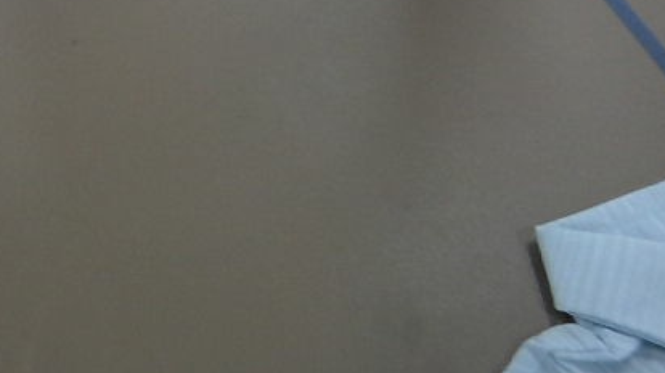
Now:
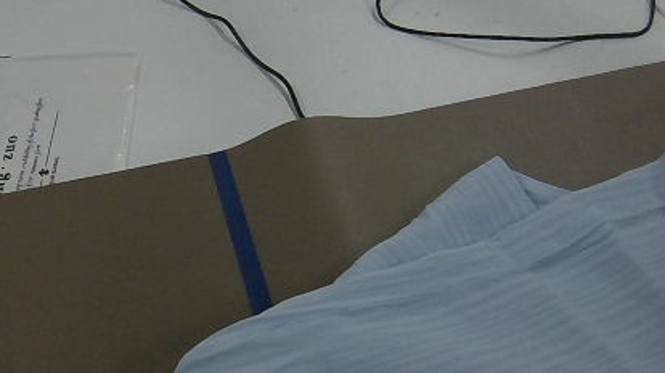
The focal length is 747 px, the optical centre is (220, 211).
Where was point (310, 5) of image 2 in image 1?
out of view
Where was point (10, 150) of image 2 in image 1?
out of view
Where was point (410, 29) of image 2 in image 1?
out of view
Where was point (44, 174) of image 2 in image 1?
out of view
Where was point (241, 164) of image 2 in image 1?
out of view
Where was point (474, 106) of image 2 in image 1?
out of view
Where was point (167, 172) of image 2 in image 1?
out of view
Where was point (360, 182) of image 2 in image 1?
out of view
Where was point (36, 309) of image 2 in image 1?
out of view
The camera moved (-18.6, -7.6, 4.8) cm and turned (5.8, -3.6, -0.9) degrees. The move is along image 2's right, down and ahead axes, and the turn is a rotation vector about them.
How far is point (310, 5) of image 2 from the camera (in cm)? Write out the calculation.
Match in image 1: out of view, so can't triangulate
Depth by eye: about 66.1 cm
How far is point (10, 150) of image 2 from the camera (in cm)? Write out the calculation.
Match in image 1: out of view, so can't triangulate
Depth by eye: about 56.5 cm
